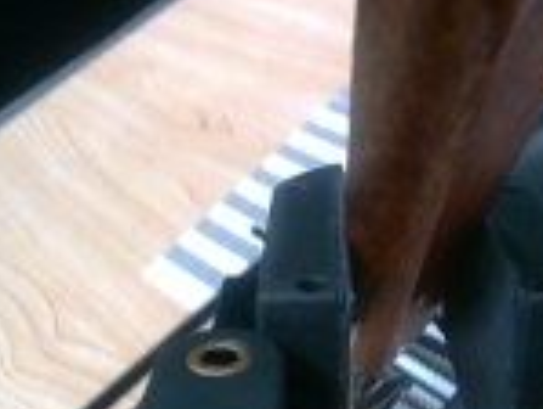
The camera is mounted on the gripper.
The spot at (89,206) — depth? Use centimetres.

Roughly 47.7cm from the viewpoint.

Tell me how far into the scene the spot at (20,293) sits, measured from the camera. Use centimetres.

Roughly 44.3cm.

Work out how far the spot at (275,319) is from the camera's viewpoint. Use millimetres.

Its depth is about 75mm.

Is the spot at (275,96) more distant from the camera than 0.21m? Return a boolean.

True

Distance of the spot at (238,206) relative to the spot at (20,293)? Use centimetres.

Approximately 12.9cm.

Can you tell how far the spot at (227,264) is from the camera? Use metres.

It's about 0.414m away.

